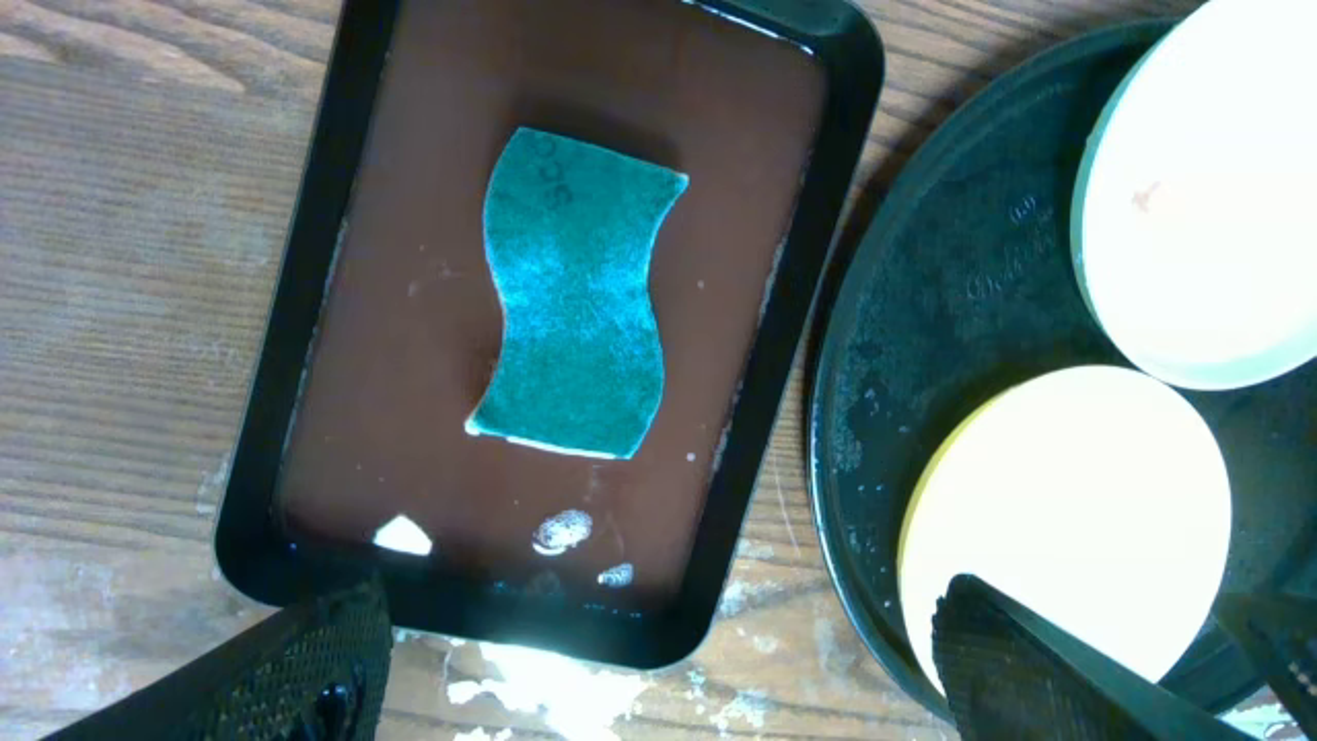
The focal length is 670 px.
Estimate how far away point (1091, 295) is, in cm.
30.1
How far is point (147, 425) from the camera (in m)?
0.26
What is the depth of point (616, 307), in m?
0.26
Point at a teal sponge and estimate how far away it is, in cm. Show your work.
Position in the image: (577, 289)
Endpoints: (555, 450), (591, 145)
Apparent span = sqrt((591 - 555)^2 + (450 - 145)^2) = 307 px
Real span: about 11.7 cm
Distance = focal length * real span / apparent span = 670 * 11.7 / 307 = 25.5 cm
